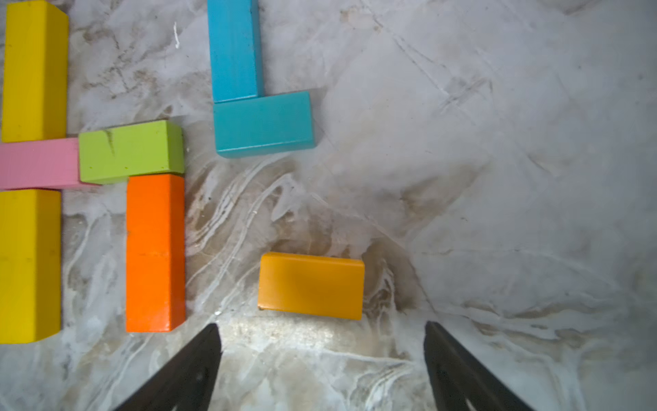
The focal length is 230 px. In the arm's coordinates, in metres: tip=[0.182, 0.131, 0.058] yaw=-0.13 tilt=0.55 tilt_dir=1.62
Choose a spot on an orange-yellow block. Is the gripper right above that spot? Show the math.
Orange-yellow block: pixel (306, 284)
Where the gripper would land: (331, 307)
Offset right in the image ≈ -0.014 m
Offset up in the image ≈ 0.010 m
Image right, in the arm's axes = (cos(yaw), sin(yaw)) = (cos(-0.13), sin(-0.13)) = (0.992, -0.130)
Image up, in the arm's axes = (-sin(yaw), cos(yaw)) = (0.130, 0.992)
Move = offset right × image right + offset up × image up = -0.014 × (0.992, -0.130) + 0.010 × (0.130, 0.992) = (-0.013, 0.012) m
Goal = tip + move = (0.182, 0.131) + (-0.013, 0.012) = (0.169, 0.143) m
Distance to move = √((-0.013)² + 0.012²) = 0.018 m
Lined up (within 0.02 m)? 0.018 < 0.02, so yes
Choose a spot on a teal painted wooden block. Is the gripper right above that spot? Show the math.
Teal painted wooden block: pixel (268, 124)
Where the gripper would land: (331, 307)
Offset right in the image ≈ -0.039 m
Offset up in the image ≈ 0.097 m
Image right, in the arm's axes = (cos(yaw), sin(yaw)) = (cos(-0.13), sin(-0.13)) = (0.992, -0.130)
Image up, in the arm's axes = (-sin(yaw), cos(yaw)) = (0.130, 0.992)
Move = offset right × image right + offset up × image up = -0.039 × (0.992, -0.130) + 0.097 × (0.130, 0.992) = (-0.026, 0.101) m
Goal = tip + move = (0.182, 0.131) + (-0.026, 0.101) = (0.156, 0.232) m
Distance to move = √((-0.026)² + 0.101²) = 0.104 m
Lined up (within 0.02 m)? 0.104 ≥ 0.02, so no
